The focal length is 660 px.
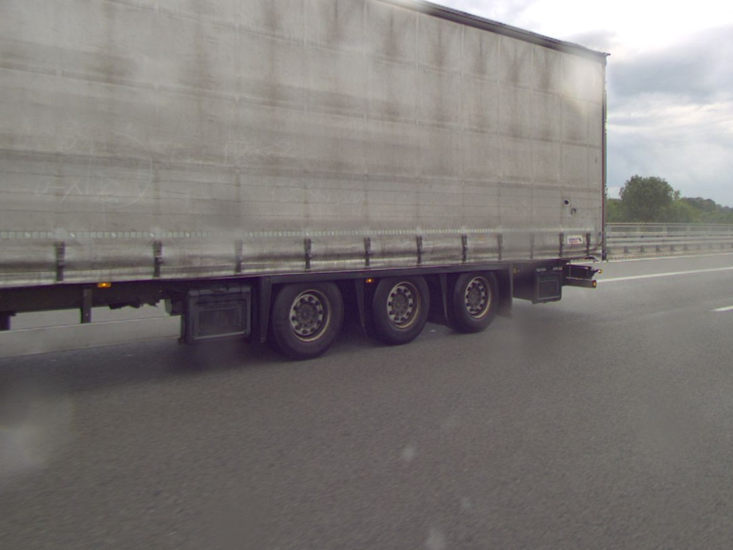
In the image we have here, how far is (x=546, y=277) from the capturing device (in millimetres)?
9424

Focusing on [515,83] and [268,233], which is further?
[515,83]

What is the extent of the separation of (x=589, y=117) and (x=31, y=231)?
7939 mm

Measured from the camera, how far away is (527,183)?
9.00 m

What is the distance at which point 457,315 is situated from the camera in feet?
27.4

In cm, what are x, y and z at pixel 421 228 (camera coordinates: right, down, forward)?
(65, -53, 774)

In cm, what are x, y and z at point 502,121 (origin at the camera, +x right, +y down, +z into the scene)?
(180, -195, 859)

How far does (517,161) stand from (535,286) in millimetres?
1798

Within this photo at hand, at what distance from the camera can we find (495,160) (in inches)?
337

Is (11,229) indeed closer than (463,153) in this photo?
Yes

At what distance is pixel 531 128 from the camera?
29.5 feet

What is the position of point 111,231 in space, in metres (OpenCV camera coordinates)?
(-2.10, -0.35, 5.51)

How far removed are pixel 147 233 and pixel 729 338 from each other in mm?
6854

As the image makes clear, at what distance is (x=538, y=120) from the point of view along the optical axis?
29.9ft

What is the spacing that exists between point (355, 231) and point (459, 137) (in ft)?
6.49

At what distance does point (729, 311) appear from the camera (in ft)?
34.5

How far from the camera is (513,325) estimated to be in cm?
889

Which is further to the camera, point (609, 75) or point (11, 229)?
point (609, 75)

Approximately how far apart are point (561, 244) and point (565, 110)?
189 centimetres

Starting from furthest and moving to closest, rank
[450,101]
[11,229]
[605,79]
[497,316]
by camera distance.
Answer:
[605,79] > [497,316] > [450,101] > [11,229]

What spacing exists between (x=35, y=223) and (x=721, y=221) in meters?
35.9

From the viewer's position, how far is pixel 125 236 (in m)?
5.68

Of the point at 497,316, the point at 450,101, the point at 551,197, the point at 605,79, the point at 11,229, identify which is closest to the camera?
the point at 11,229
